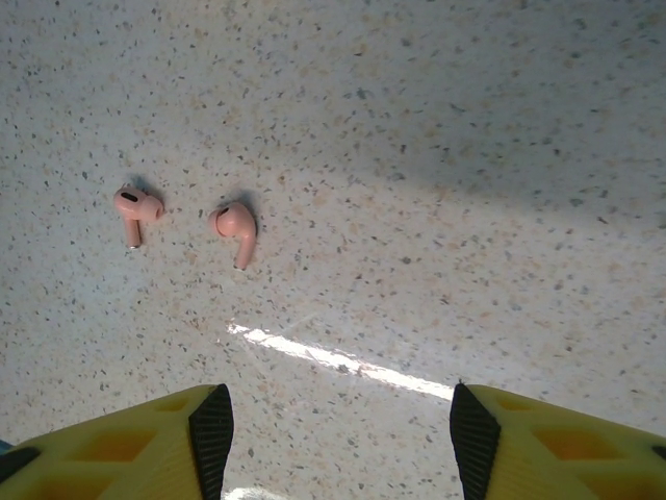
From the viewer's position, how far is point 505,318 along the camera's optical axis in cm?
17.4

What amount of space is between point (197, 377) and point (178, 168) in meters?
0.11

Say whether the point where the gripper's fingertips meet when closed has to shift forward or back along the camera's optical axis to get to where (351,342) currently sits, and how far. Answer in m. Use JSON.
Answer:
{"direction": "forward", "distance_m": 0.101}

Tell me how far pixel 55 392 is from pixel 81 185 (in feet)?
0.43

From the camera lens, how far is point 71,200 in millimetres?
224

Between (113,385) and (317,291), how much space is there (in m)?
0.14

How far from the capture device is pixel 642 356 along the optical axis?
0.533 feet

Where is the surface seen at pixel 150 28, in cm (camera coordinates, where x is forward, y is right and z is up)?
(19.4, -8.9, 10.8)

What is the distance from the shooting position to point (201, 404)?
78mm

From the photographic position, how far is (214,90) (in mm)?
191

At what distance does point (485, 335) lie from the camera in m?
0.18

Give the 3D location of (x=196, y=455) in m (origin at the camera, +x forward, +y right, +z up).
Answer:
(0.073, -0.025, -0.036)

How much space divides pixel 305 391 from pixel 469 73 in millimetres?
163

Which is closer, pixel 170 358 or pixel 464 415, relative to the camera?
pixel 464 415

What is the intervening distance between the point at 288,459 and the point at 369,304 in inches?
3.87

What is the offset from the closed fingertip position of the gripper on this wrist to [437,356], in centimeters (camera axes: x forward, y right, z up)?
(9.2, 4.5, -1.2)

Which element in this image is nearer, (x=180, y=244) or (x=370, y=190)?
(x=370, y=190)

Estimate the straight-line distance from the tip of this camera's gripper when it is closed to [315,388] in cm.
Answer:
11.5

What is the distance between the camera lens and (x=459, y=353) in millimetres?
182

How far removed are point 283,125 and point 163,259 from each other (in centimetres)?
9.5

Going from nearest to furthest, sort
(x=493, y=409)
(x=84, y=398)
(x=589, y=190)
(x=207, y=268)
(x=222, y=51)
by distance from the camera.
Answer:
1. (x=493, y=409)
2. (x=589, y=190)
3. (x=222, y=51)
4. (x=207, y=268)
5. (x=84, y=398)

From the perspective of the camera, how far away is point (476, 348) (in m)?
0.18

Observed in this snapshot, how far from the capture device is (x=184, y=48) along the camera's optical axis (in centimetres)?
19.1

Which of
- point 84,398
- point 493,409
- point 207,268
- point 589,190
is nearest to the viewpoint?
point 493,409

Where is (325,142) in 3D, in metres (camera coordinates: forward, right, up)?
(0.181, -0.004, 0.050)

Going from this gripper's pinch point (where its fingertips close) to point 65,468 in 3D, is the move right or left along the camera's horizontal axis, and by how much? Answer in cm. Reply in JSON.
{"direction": "left", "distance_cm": 4.0}

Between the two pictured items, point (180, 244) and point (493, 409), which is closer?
point (493, 409)
